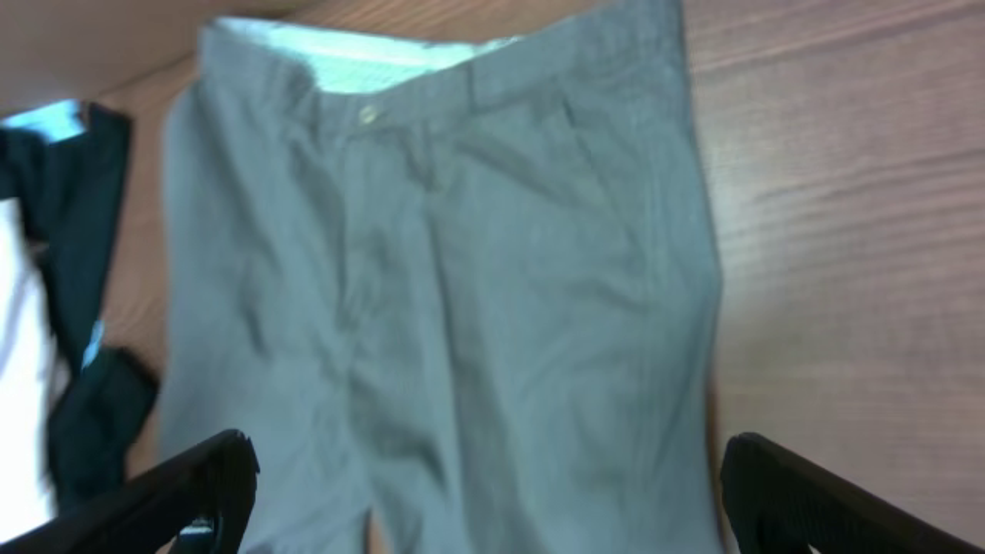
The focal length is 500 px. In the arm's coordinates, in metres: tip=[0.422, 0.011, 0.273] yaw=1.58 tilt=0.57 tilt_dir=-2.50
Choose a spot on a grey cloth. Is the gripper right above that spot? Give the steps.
Grey cloth: at (447, 283)
Spot straight below the gripper: (628, 333)
Gap right in the image ≈ -0.145 m
Gap up in the image ≈ 0.035 m
Image right, in the arm's axes = (cos(yaw), sin(yaw)) = (cos(1.58), sin(1.58)) = (-0.009, 1.000)
Image up, in the arm's axes = (-sin(yaw), cos(yaw)) = (-1.000, -0.009)
Move = gap right * image right + gap up * image up = -0.145 * (-0.009, 1.000) + 0.035 * (-1.000, -0.009) = (-0.034, -0.145) m
New position = tip + move = (0.422, 0.011) + (-0.034, -0.145) = (0.388, -0.134) m
Length of the move = sqrt((-0.034)^2 + (-0.145)^2) = 0.149 m
Lined up (within 0.02 m)? 0.149 >= 0.02, so no
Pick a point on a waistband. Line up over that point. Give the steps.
Waistband: at (601, 36)
Spot straight below the gripper: (628, 333)
Gap right in the image ≈ -0.019 m
Gap up in the image ≈ 0.220 m
Image right, in the arm's axes = (cos(yaw), sin(yaw)) = (cos(1.58), sin(1.58)) = (-0.009, 1.000)
Image up, in the arm's axes = (-sin(yaw), cos(yaw)) = (-1.000, -0.009)
Move = gap right * image right + gap up * image up = -0.019 * (-0.009, 1.000) + 0.220 * (-1.000, -0.009) = (-0.220, -0.021) m
New position = tip + move = (0.422, 0.011) + (-0.220, -0.021) = (0.202, -0.010) m
Length of the move = sqrt((-0.220)^2 + (-0.021)^2) = 0.221 m
Lined up to begin with (within 0.02 m)? 0.221 >= 0.02, so no
